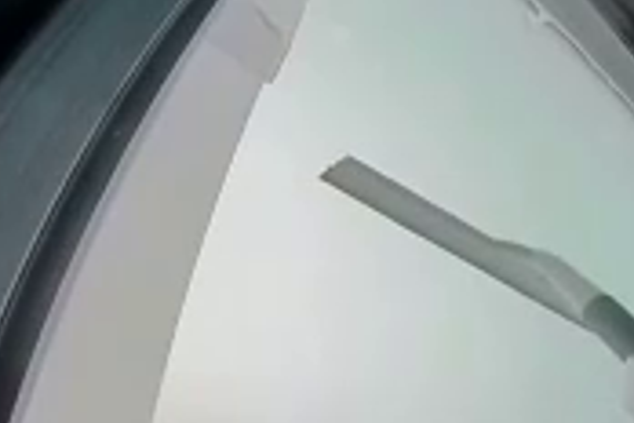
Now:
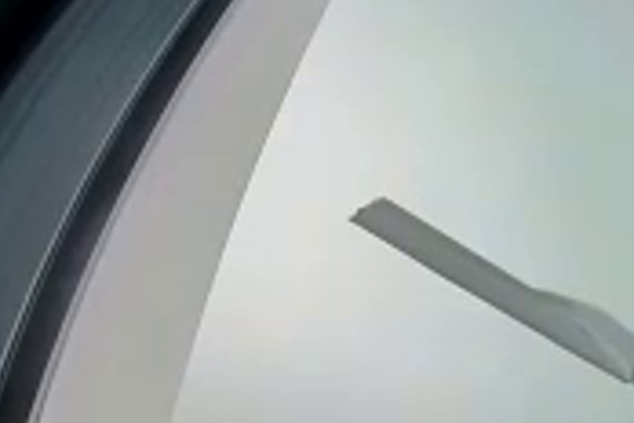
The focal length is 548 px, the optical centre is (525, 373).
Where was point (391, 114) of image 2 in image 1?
[330, 237]
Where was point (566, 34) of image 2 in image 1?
[508, 113]
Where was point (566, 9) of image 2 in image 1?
[506, 85]
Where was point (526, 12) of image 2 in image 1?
[465, 96]
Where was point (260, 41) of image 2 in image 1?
[175, 176]
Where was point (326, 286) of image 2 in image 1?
out of view
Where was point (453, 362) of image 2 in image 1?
out of view
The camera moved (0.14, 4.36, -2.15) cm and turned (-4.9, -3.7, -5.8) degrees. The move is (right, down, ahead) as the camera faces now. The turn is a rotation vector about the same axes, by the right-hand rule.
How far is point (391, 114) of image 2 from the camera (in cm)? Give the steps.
In image 1: (330, 237)
Lens distortion: too large to triangulate
Depth ≈ 28.2 cm
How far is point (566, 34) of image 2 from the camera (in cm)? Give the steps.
In image 1: (508, 113)
Lens distortion: too large to triangulate
Depth ≈ 44.3 cm
